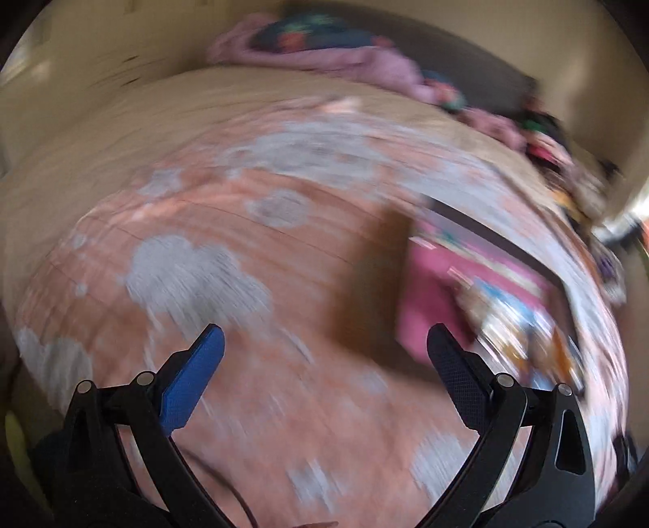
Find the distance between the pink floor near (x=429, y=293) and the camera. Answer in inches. Roughly 9.6 in.
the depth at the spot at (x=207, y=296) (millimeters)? Roughly 196 mm.
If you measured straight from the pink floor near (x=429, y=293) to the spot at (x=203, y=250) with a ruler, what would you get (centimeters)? Roughly 23.2 cm.
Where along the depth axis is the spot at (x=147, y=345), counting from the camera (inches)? Roughly 6.2 in.
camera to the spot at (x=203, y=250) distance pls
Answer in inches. Roughly 8.8 in.
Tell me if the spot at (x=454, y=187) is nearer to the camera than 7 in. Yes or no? No.
